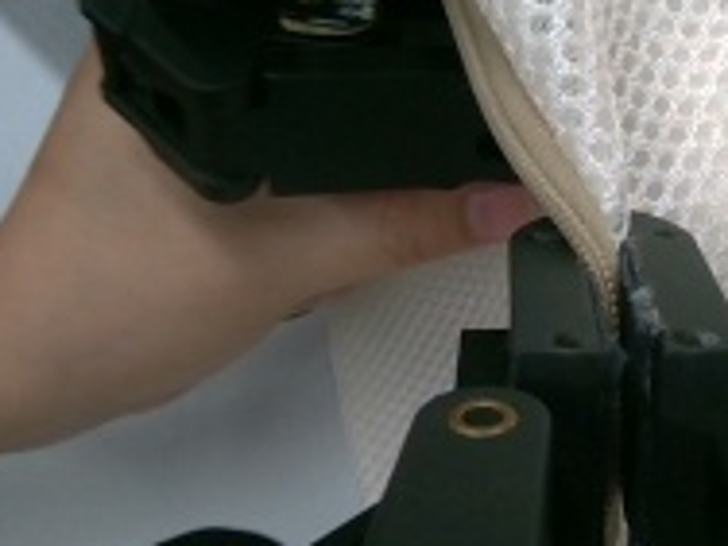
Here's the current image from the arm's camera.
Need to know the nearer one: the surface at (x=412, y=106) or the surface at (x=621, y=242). The surface at (x=621, y=242)
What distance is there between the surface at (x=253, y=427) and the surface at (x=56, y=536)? Approximately 2.9 inches
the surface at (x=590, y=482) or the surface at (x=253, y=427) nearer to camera The surface at (x=590, y=482)
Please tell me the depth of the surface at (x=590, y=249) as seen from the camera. Approximately 3.8 inches
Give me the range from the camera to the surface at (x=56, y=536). Approximately 11.4 inches
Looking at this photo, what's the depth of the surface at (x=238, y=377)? Approximately 11.1 inches
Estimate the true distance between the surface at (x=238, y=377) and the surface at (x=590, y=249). Approximately 7.9 inches
